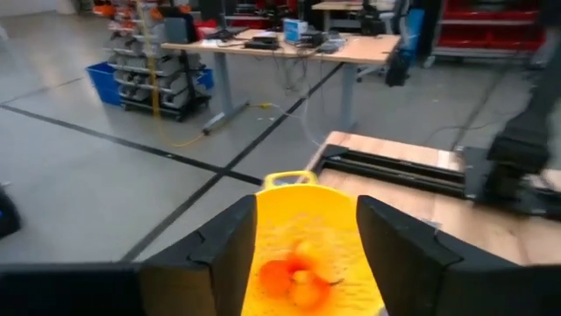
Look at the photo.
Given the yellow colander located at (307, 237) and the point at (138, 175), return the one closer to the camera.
The yellow colander located at (307, 237)

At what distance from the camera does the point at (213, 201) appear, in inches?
74.2 in

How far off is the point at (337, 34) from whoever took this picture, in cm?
204.8 cm

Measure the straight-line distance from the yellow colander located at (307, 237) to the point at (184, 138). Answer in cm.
249.1 cm

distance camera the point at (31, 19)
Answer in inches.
215.2 in

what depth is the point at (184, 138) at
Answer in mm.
2586 mm

